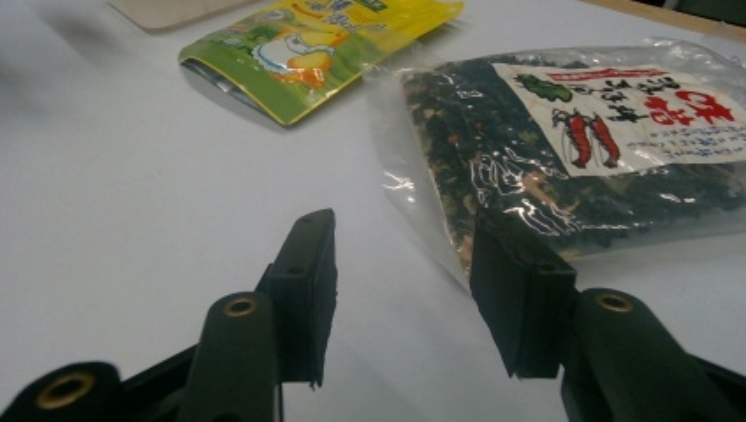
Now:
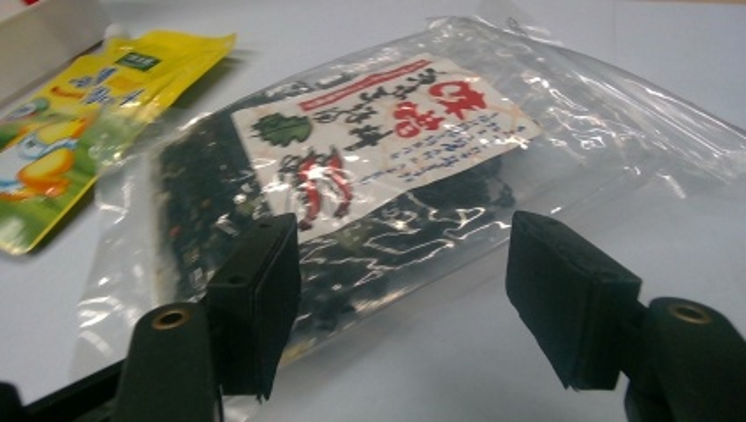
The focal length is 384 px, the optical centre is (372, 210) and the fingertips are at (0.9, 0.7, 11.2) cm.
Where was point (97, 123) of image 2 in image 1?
[350, 40]
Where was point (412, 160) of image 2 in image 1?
[671, 143]
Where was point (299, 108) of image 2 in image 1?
[549, 77]
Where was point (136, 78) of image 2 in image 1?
[368, 15]
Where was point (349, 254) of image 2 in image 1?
[618, 196]
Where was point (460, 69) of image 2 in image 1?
[701, 84]
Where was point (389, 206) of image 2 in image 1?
[651, 171]
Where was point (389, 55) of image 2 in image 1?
[620, 57]
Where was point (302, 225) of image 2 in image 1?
[577, 163]
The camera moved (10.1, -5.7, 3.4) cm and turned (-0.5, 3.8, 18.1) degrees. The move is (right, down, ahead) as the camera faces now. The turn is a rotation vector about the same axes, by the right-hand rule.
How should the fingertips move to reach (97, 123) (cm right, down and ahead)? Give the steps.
Match in image 1: (350, 40)
Lens distortion: small
Corrected for the turn = (350, 40) rotated by (0.5, -3.8, -18.1) degrees = (271, 54)
Parallax in x = 271 − 97 = 174 px
Pixels from centre = 271 − 372 = -101 px
Depth = (focal length × move right − pixels from centre × move ahead) / parallax = (384 × 10.1 − (-101) × 3.4) / 174 = (3878.4 − (-343.4)) / 174 = 4221.8 / 174 = 24.3 cm
Right of the camera ≈ -17.6 cm
Down from the camera ≈ -5.6 cm
From the fingertips = (right, down, depth) − fingertips = (-17.6, -5.6, 24.3) − (0.9, 0.7, 11.2) = (-18.5, -6.3, 13.1) cm
Would closing now pinch that exact spot? no
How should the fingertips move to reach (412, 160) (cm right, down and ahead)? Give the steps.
Match in image 1: (671, 143)
Lens distortion: small
Corrected for the turn = (671, 143) rotated by (0.5, -3.8, -18.1) degrees = (599, 61)
Parallax in x = 599 − 412 = 187 px
Pixels from centre = 599 − 372 = 227 px
Depth = (focal length × move right − pixels from centre × move ahead) / parallax = (384 × 10.1 − 227 × 3.4) / 187 = (3878.4 − 771.8) / 187 = 3106.6 / 187 = 16.6 cm
Right of the camera = (x − centre x) × depth / focal length = (412 − 372) × 16.6 / 384 = 1.7 cm
Down from the camera = (y − centre y) × depth / focal length = (160 − 210) × 16.6 / 384 = -2.2 cm
From the fingertips = (right, down, depth) − fingertips = (1.7, -2.2, 16.6) − (0.9, 0.7, 11.2) = (0.8, -2.9, 5.4) cm
Would closing now pinch that exact spot? no
